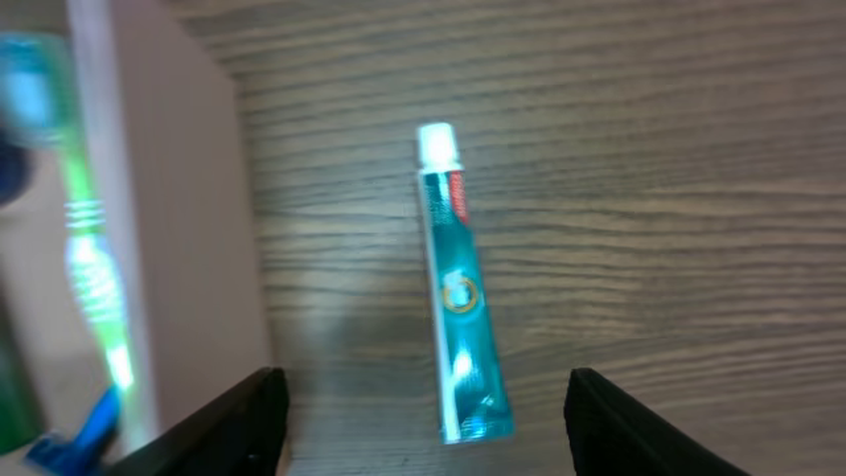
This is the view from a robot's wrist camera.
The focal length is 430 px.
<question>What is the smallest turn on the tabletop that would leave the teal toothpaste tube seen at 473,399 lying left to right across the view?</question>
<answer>84°</answer>
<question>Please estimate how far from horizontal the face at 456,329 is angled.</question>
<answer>12°</answer>
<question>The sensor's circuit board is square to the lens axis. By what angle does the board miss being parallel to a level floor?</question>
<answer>6°</answer>
